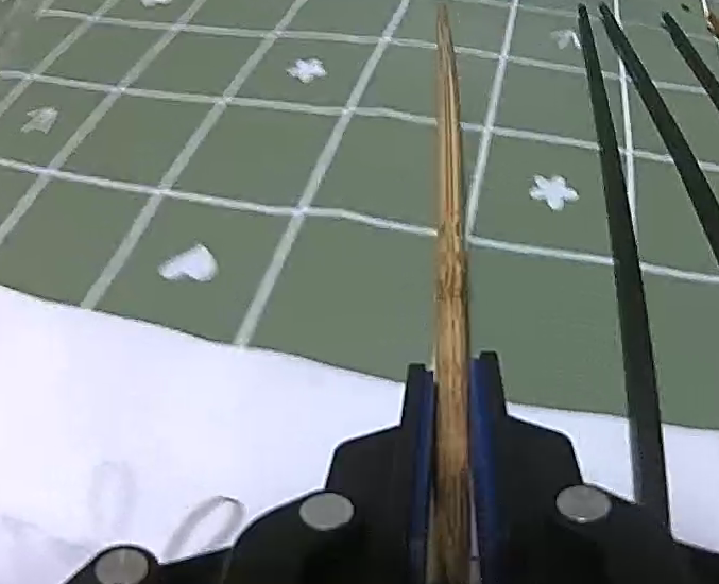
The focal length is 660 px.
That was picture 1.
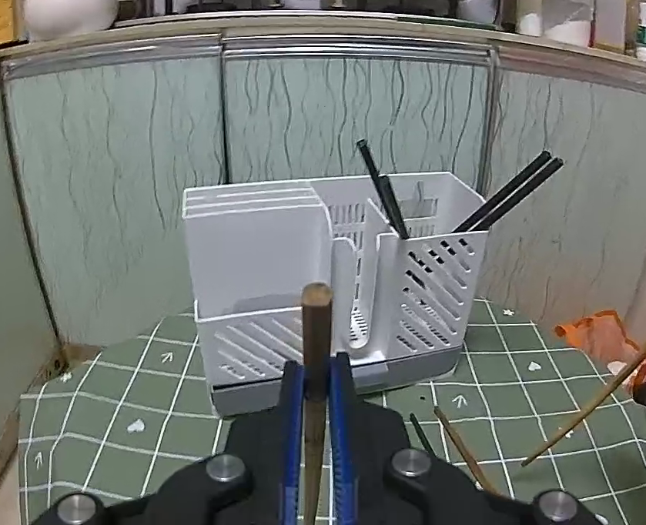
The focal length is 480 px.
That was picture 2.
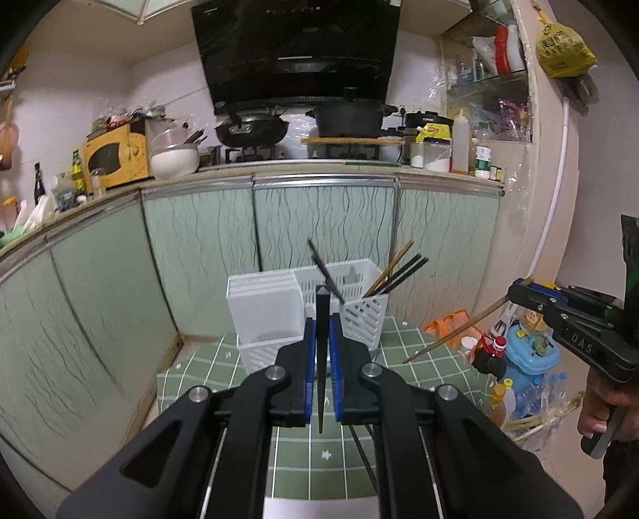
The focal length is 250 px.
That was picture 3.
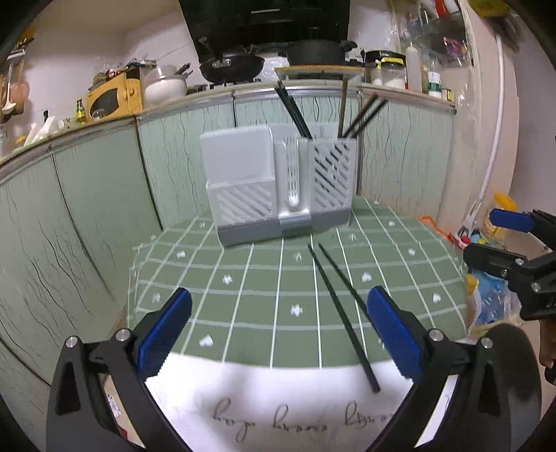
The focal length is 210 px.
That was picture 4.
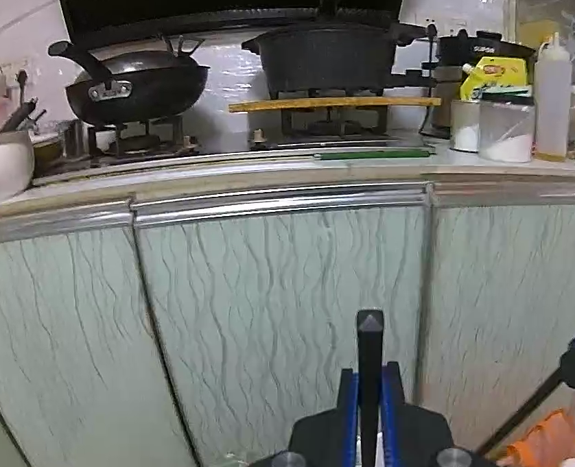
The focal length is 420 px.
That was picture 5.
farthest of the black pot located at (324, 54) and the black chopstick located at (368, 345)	black pot
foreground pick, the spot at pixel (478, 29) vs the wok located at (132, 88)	wok located at (132, 88)
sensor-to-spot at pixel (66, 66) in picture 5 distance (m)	1.043
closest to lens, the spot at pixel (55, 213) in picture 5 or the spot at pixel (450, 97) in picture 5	spot at pixel (55, 213) in picture 5
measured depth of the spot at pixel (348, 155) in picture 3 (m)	0.977
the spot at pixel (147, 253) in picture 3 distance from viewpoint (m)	0.784
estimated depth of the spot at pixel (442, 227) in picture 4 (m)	0.777
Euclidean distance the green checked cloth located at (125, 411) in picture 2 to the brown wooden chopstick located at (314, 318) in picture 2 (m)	0.358
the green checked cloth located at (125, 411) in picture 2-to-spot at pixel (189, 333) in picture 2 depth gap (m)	0.113
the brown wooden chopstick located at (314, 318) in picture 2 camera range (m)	0.105
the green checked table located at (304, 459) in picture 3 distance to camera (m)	0.267
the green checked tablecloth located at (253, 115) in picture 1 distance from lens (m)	0.224
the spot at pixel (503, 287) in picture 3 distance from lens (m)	0.745
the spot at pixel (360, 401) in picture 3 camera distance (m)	0.066
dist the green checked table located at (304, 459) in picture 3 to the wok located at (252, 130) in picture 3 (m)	0.972
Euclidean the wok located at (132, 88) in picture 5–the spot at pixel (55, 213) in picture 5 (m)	0.273
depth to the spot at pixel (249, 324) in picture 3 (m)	0.349
